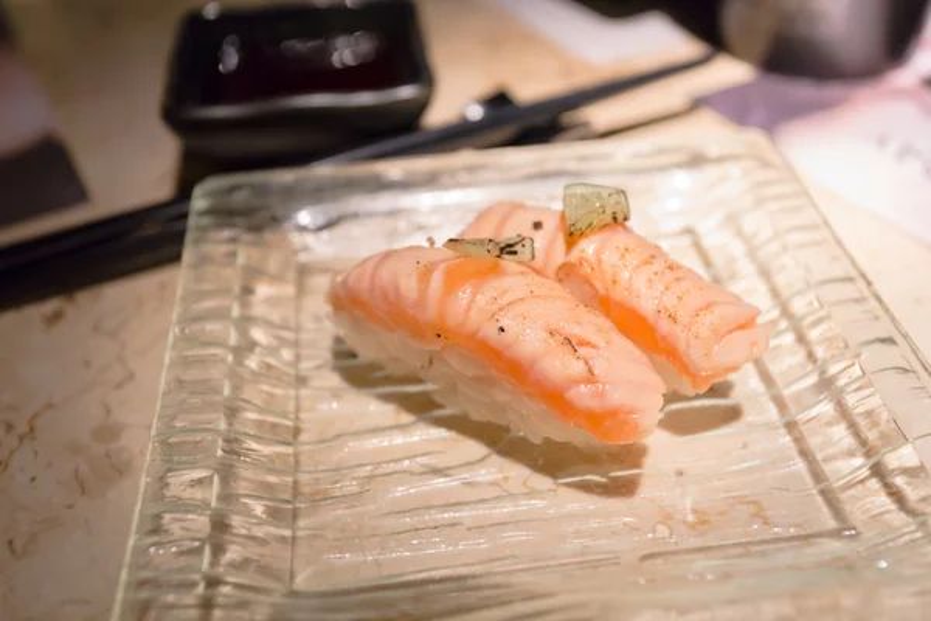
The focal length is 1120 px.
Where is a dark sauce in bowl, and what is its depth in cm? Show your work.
Location: (303, 64)
Edges: (205, 70), (410, 58)
Span in pixels = √((410 − 205)² + (70 − 58)²) = 205 px
Actual span ≈ 6.1 cm
Depth = focal length × actual span ÷ span in pixels = 1120 × 6.1 ÷ 205 = 33.3 cm
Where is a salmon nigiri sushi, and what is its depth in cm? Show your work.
Location: (500, 343)
Edges: (339, 278), (658, 412)
Span in pixels = √((658 − 339)² + (412 − 278)²) = 346 px
Actual span ≈ 7.2 cm
Depth = focal length × actual span ÷ span in pixels = 1120 × 7.2 ÷ 346 = 23.3 cm
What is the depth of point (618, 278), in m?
0.238
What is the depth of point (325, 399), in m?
0.243
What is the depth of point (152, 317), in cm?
27.0
